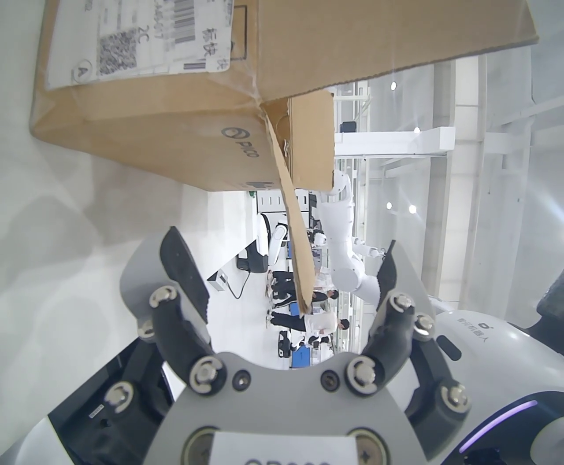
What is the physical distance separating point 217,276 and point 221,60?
1.758 meters

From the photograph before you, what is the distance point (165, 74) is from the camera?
11.4cm

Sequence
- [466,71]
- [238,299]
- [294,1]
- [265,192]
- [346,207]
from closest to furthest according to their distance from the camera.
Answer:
[294,1], [346,207], [238,299], [265,192], [466,71]

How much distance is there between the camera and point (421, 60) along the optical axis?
0.084 meters

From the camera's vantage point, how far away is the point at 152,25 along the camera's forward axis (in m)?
0.113

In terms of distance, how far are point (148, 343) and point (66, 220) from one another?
0.501ft

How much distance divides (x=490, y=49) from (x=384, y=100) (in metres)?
7.022

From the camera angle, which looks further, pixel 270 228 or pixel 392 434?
pixel 270 228

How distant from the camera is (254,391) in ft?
0.183

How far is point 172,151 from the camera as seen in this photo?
17.5 cm

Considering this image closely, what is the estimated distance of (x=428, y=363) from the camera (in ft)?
0.233

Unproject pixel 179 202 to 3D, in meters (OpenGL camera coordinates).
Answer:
(-0.161, 0.045, -0.306)

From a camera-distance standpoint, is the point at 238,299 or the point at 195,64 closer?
the point at 195,64

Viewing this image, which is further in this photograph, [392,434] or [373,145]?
[373,145]

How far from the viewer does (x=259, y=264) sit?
2419 mm

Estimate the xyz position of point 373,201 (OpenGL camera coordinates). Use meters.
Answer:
(2.575, 0.937, -6.349)

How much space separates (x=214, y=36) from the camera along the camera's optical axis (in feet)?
0.363

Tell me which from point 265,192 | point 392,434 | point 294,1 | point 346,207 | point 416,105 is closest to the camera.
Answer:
point 392,434

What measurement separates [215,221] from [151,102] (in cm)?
34.1

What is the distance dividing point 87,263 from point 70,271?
0.015 m

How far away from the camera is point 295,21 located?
0.341ft

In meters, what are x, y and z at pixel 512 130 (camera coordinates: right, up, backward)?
(4.132, 1.893, -3.500)

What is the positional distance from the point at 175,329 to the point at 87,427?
2.425 feet
